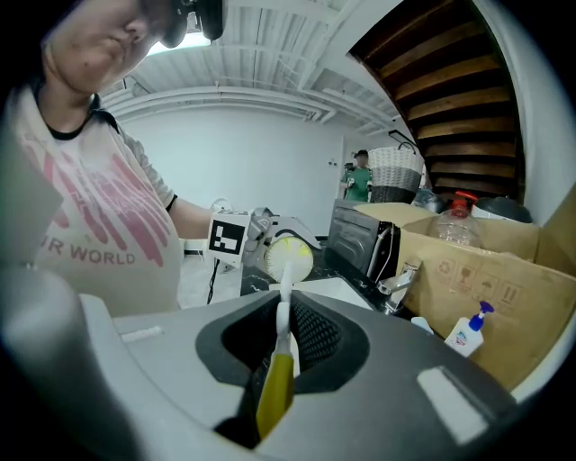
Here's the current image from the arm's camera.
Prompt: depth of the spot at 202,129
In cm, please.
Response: 166.2cm

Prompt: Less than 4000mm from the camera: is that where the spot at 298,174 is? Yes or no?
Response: Yes

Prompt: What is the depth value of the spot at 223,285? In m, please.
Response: 1.537m

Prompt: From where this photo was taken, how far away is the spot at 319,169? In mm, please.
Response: 2218mm

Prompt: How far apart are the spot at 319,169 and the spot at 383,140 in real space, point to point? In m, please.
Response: 1.717m

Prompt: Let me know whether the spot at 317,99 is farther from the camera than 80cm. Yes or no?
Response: Yes

